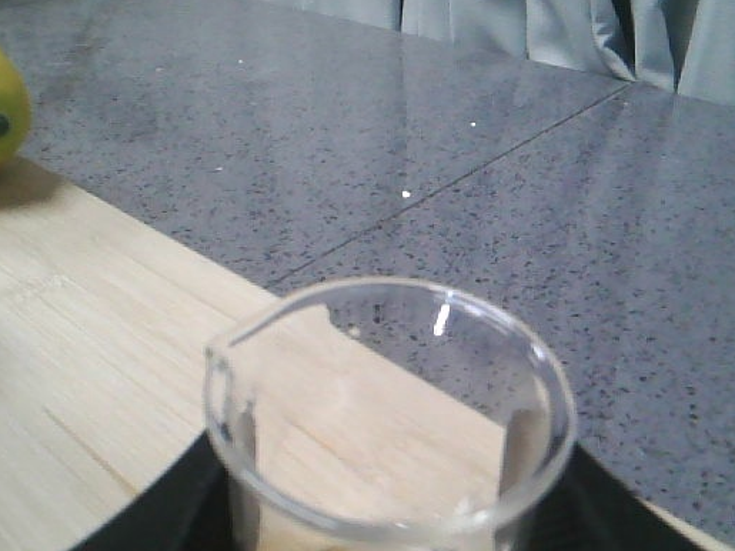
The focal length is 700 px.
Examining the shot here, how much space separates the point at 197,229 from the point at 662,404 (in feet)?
0.62

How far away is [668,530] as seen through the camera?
0.08 metres

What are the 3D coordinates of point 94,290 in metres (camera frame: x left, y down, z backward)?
(0.084, 0.005, -0.221)

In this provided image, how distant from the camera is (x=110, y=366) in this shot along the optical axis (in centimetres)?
19.0

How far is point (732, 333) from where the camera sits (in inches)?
9.15

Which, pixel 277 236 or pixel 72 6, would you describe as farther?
pixel 72 6

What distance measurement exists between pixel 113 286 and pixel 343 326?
0.14 meters

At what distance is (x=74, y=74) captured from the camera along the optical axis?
463mm

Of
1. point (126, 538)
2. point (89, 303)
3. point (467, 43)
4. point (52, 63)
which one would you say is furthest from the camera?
point (467, 43)

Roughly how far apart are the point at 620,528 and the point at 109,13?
0.64 metres

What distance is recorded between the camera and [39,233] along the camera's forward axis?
25.0cm

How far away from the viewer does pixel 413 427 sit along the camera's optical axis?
0.12 m

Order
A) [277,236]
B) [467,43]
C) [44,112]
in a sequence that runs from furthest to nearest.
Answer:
[467,43], [44,112], [277,236]

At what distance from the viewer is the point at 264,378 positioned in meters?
0.11

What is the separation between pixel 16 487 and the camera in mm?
156

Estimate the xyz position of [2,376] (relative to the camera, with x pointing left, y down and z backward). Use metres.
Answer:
(0.095, 0.026, -0.187)

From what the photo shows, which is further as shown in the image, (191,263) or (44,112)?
(44,112)

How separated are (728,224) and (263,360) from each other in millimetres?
257

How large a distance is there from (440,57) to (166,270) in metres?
0.34

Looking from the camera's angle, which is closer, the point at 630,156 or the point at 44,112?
the point at 630,156

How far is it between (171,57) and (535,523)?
18.60 inches

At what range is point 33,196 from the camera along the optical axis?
27.3 centimetres

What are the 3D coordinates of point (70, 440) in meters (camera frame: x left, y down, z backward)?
(0.069, 0.039, -0.167)
